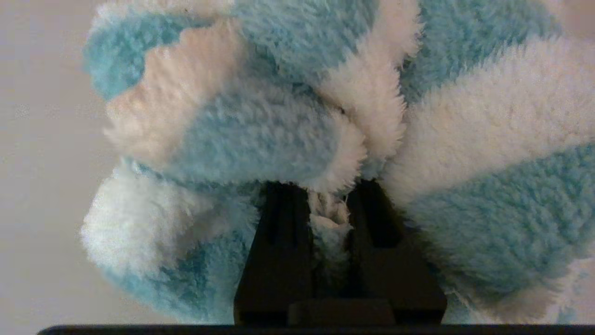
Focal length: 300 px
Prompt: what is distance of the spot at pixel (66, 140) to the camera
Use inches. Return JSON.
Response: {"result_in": 5.6}

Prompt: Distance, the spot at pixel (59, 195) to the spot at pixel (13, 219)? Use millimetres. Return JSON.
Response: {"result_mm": 25}

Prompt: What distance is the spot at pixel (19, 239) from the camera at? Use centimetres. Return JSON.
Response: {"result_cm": 14.2}

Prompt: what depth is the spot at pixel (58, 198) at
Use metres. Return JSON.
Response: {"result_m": 0.142}

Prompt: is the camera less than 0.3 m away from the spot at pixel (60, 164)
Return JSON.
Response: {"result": true}

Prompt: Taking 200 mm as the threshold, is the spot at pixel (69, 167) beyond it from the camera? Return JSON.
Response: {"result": false}

